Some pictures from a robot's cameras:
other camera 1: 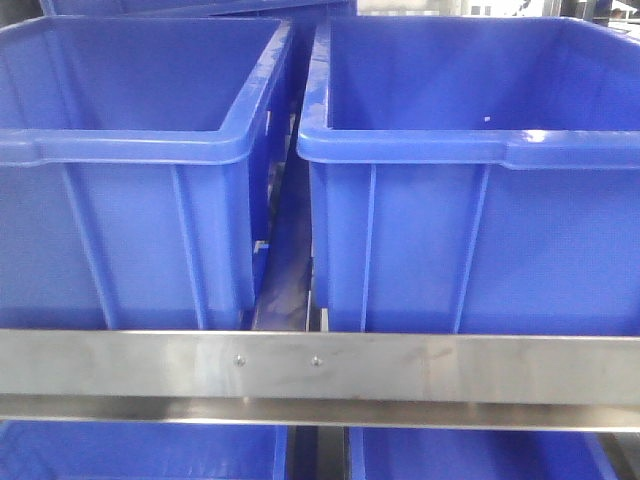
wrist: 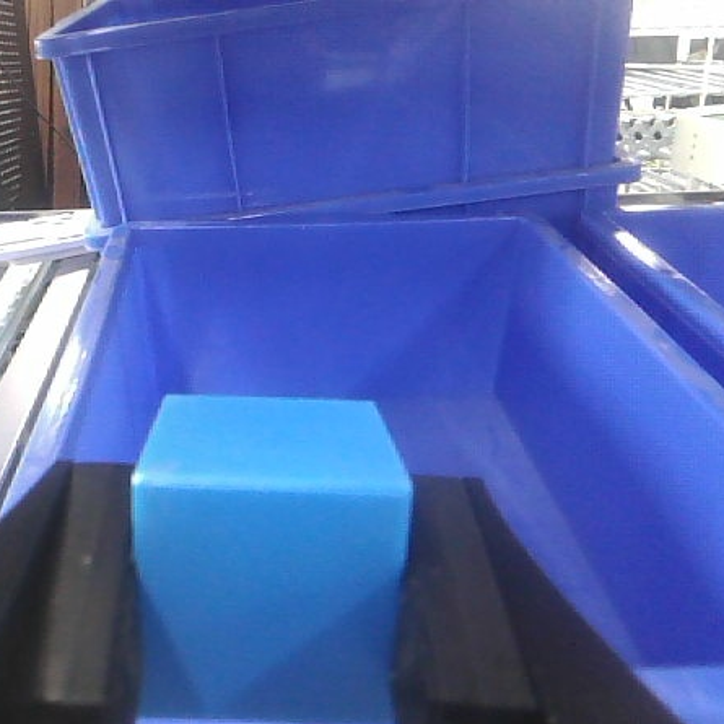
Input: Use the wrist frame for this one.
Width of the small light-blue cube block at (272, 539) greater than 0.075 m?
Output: no
